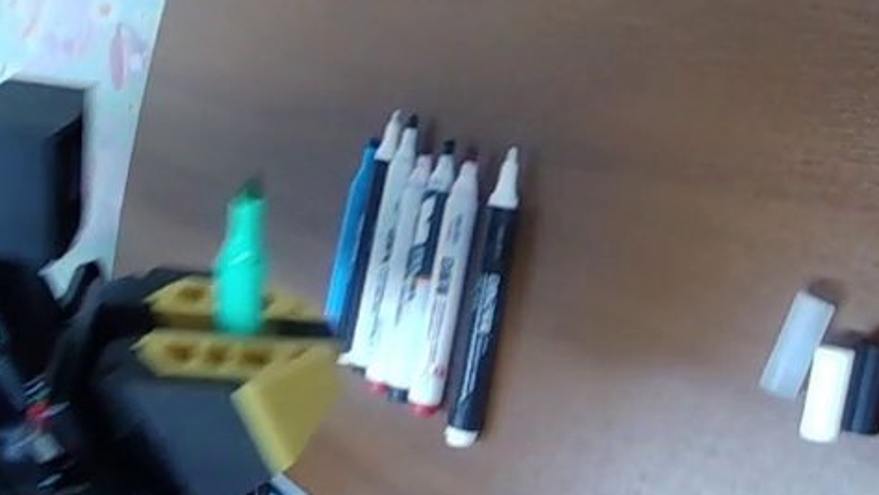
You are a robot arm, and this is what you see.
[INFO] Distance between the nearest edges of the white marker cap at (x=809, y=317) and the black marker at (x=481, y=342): 13.0 cm
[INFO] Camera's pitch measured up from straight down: 46°
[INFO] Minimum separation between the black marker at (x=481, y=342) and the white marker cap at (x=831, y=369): 14.9 cm
